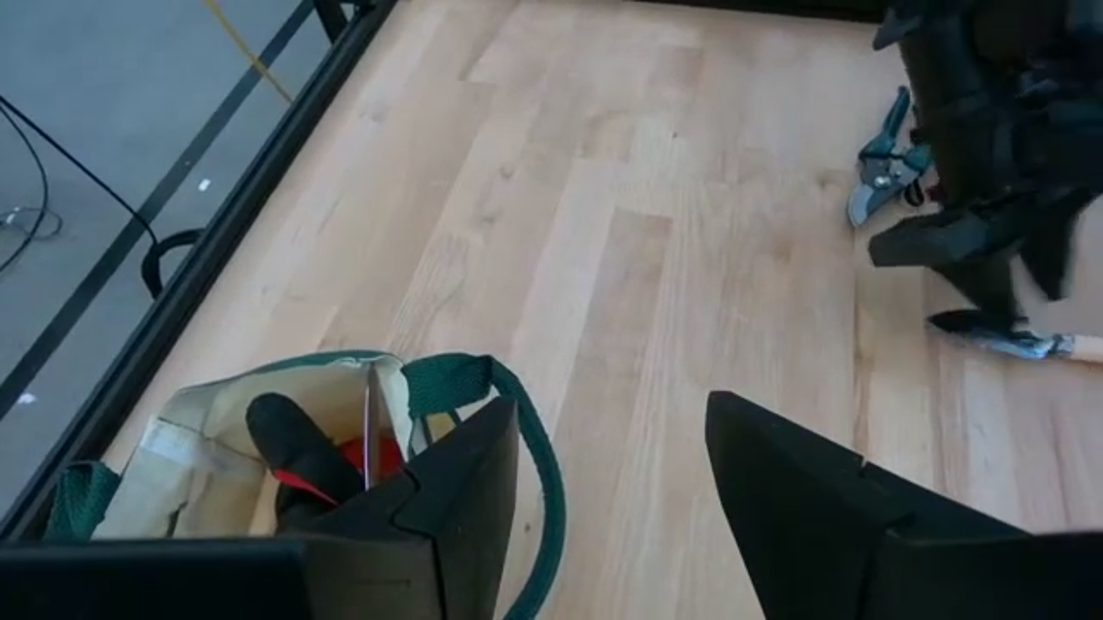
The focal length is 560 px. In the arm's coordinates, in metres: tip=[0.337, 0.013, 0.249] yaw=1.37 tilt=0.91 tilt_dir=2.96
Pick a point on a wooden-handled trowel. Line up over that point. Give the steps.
Wooden-handled trowel: at (967, 324)
Where the gripper would land: (588, 578)
Error right in the image ≈ 0.265 m
Error up in the image ≈ 0.153 m
Image right, in the arm's axes = (cos(yaw), sin(yaw)) = (cos(1.37), sin(1.37)) = (0.199, 0.980)
Image up, in the arm's axes = (-sin(yaw), cos(yaw)) = (-0.980, 0.199)
Move = error right · image right + error up · image up = 0.265 · (0.199, 0.980) + 0.153 · (-0.980, 0.199) = (-0.097, 0.290) m
Goal = tip + move = (0.337, 0.013) + (-0.097, 0.290) = (0.240, 0.303) m
Distance to move = √((-0.097)² + 0.290²) = 0.306 m
Lined up already (within 0.02 m)? 0.306 ≥ 0.02, so no
